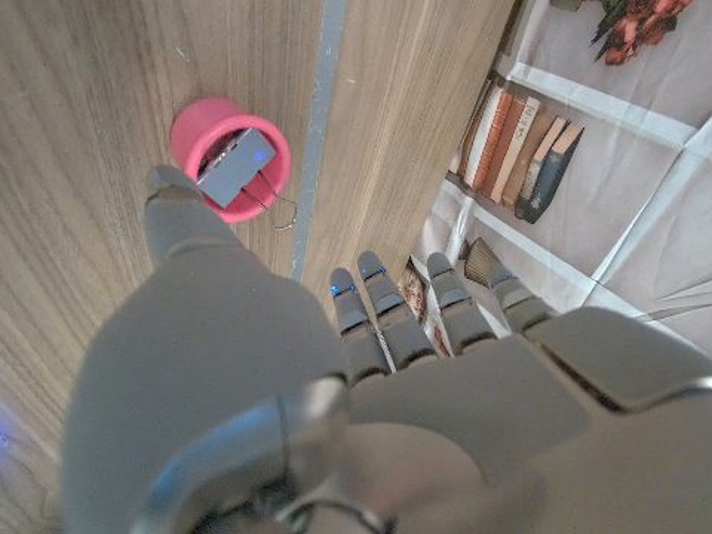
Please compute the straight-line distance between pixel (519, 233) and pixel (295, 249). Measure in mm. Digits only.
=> 305
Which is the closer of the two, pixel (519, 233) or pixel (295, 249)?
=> pixel (295, 249)
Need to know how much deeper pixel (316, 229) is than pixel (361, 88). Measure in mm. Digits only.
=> 82
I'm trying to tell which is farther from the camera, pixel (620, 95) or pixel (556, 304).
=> pixel (556, 304)
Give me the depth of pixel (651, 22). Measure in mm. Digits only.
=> 281
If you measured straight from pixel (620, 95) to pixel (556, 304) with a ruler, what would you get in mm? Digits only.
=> 243
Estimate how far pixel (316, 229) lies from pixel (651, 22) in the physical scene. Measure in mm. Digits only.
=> 360
